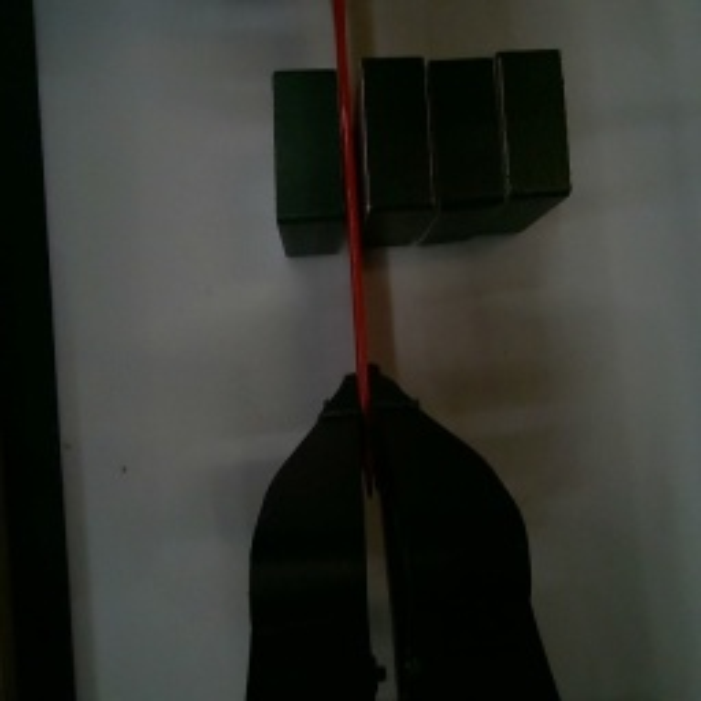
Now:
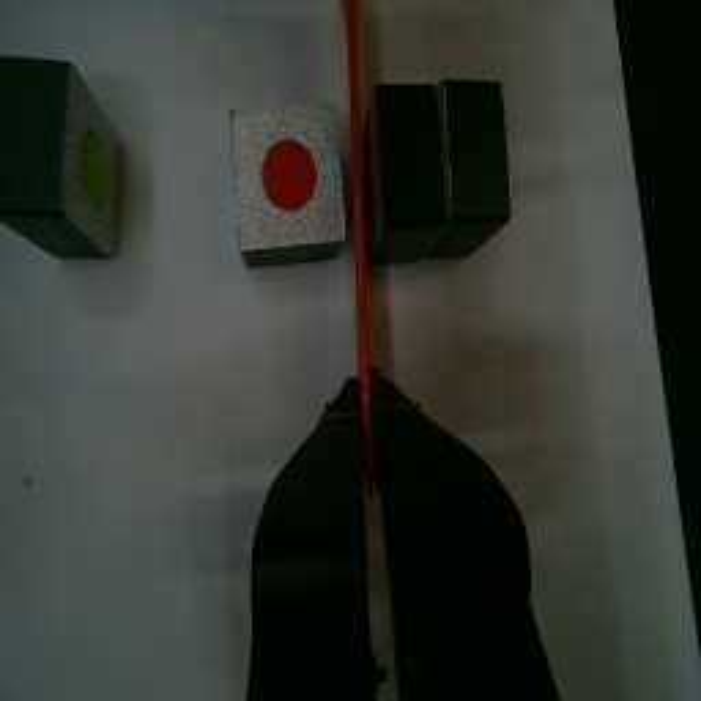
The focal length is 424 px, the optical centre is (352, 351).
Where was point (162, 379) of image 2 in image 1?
[238, 357]
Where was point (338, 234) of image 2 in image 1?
moved
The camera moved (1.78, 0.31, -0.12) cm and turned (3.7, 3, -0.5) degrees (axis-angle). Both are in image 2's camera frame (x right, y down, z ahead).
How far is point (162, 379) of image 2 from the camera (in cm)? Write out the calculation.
In image 1: (238, 357)
Lens distortion: small
With the camera's turn undone = (238, 357) rotated by (-3.7, -3, 0.5) degrees = (213, 384)
Parallax in x = 213 - 162 = 51 px
Pixels from centre = 213 - 352 = -139 px
Depth = (focal length * move right - pixels from centre * move ahead) / parallax = (424 * 1.78 - (-139) * (-0.12)) / 51 = (754.72 - 16.68) / 51 = 738.04 / 51 = 14.5 cm
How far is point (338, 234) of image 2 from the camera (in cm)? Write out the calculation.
In image 1: it moved, so can't triangulate
Estimated depth ≈ 13.1 cm
